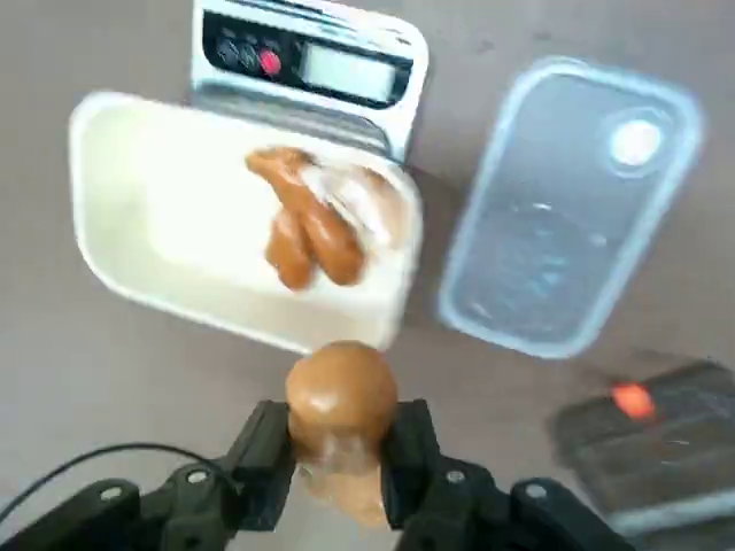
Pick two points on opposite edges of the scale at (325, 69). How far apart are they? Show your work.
Physical size ≈ 15.0 cm
Opposite edges: (193, 36), (421, 96)
Size in the image = √((421 - 193)² + (96 - 36)²) = 236 px
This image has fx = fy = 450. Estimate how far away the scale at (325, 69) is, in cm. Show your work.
Depth = focal length × physical size / size in the image = 450 × 15.0 / 236 = 28.6 cm
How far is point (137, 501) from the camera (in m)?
0.091
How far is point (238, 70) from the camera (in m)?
0.282
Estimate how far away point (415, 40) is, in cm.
25.5
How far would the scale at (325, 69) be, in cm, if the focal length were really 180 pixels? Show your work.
Depth = focal length × physical size / size in the image = 180 × 15.0 / 236 = 11.4 cm
